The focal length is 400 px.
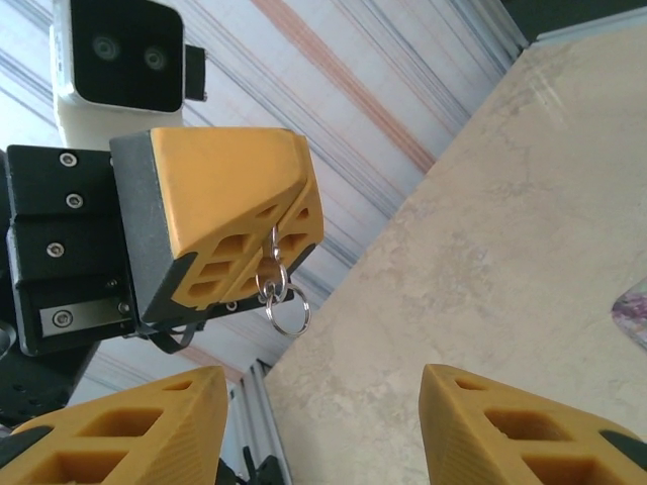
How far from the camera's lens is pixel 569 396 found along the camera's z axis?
1.007 ft

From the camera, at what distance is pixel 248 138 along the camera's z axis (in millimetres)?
97

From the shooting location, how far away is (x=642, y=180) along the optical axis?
0.365m

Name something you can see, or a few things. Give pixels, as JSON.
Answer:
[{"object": "key rings", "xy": [280, 295]}]

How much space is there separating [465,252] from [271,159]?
0.434 m

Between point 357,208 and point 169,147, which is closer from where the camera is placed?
point 169,147

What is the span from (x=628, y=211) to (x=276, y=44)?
501mm

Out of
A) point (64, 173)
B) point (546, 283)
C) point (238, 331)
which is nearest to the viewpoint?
point (64, 173)

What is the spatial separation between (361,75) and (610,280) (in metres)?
0.474

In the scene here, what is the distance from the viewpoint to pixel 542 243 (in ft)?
1.342

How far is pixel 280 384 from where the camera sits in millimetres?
625

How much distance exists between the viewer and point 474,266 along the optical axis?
46.1cm

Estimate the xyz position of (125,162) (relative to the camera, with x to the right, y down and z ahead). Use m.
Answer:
(-0.056, -0.022, 0.113)

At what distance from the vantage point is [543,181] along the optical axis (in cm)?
45.7

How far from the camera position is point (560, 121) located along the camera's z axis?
0.493 m

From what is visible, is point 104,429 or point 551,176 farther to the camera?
point 551,176

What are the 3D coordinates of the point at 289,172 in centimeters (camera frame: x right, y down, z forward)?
(-0.8, -1.6, 9.6)

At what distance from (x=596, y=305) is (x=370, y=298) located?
0.295m
